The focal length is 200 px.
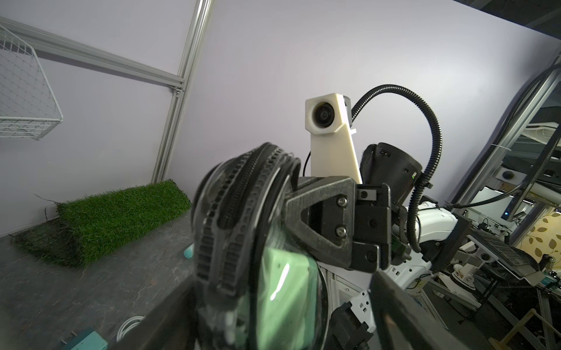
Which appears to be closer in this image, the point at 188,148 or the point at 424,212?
the point at 424,212

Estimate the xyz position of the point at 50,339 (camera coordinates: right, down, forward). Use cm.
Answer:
(-37.8, 25.5, 32.1)

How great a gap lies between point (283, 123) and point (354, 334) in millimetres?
585

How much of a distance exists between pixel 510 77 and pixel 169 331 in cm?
93.3

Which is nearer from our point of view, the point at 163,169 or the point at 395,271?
the point at 395,271

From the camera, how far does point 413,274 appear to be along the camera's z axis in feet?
1.327

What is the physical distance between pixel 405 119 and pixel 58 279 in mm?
961

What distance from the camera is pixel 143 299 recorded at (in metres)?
0.426

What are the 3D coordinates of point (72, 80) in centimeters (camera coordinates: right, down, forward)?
(-46.6, -19.2, 43.5)

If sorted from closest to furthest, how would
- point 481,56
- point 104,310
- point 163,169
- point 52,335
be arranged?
point 52,335, point 104,310, point 481,56, point 163,169

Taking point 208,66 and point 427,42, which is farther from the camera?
point 208,66

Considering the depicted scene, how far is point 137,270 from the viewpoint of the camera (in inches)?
18.62

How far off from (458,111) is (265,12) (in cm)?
69.4

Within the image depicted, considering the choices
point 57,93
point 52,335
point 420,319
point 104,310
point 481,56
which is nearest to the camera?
point 420,319

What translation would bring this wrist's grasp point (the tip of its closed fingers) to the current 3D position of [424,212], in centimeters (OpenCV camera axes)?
(25.5, 1.8, 26.1)

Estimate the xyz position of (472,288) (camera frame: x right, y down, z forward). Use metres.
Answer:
(1.014, 0.579, 1.052)

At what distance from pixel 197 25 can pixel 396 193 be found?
2.607 ft

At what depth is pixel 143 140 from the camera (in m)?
0.687

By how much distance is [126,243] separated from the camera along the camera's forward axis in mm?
520

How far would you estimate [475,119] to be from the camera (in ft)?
2.019

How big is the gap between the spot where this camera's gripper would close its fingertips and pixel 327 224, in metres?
0.045

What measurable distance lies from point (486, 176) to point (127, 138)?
3.700 feet

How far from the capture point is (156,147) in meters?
0.759

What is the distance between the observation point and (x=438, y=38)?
0.597m

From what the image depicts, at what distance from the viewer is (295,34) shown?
0.657 m

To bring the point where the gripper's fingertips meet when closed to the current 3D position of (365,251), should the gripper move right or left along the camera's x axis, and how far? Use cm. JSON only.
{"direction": "right", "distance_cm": 5.3}

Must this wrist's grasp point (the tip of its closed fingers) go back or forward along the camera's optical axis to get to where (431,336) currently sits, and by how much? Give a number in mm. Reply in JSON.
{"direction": "back", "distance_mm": 41}
